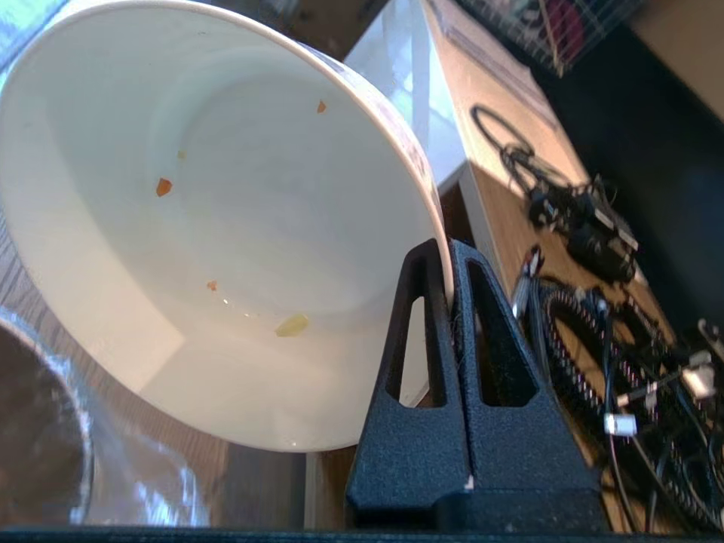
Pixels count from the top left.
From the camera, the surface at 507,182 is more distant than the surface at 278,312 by 30.9 centimetres.
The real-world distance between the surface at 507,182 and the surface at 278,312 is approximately 37.8 centimetres.
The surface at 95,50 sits 12.3 centimetres from the camera.
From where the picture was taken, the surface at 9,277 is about 60.0 centimetres away.
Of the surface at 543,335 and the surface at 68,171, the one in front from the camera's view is the surface at 68,171.
